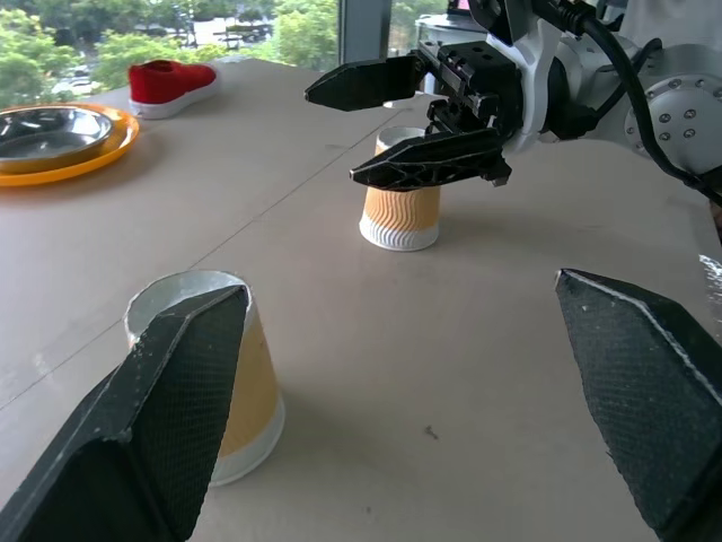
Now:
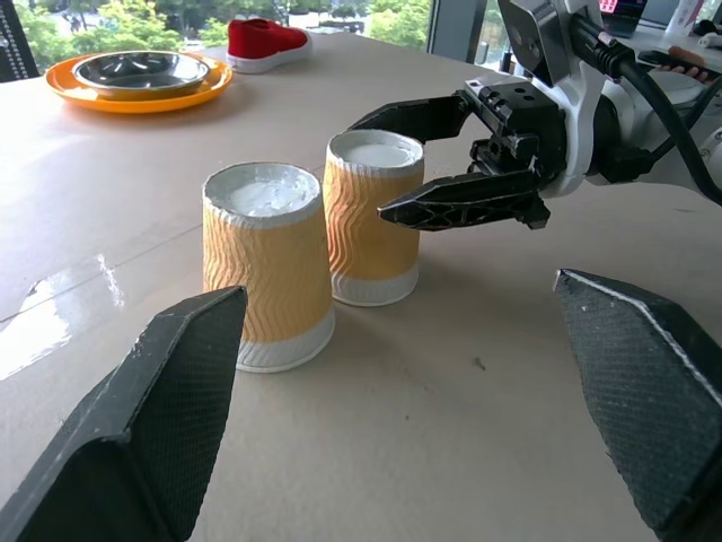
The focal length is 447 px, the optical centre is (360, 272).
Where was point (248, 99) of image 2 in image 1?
[159, 151]
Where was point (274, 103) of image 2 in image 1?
[188, 151]
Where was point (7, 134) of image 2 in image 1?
out of view
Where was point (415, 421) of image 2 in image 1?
[377, 512]
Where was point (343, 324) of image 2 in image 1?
[292, 409]
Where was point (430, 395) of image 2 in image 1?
[387, 479]
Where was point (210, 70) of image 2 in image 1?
[113, 124]
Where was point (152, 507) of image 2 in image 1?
on the gripper
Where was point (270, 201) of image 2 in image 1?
hidden
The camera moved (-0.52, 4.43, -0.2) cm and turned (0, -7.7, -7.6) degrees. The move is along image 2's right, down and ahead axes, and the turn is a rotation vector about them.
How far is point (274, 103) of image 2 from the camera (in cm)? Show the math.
Same point in image 1: (188, 151)
Lens distortion: small
With the camera's turn undone = (188, 151) rotated by (0, 7.7, 7.6) degrees = (270, 139)
Parallax in y = 139 - 103 = 36 px
Pixels from centre = 139 - 272 = -133 px
Depth = (focal length * move down - pixels from centre * move ahead) / parallax = (447 * 4.43 - (-133) * (-0.2)) / 36 = (1980.21 - 26.6) / 36 = 1953.61 / 36 = 54.3 cm
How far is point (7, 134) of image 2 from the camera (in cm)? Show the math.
Same point in image 1: out of view, so can't triangulate
Estimated depth ~ 42.4 cm
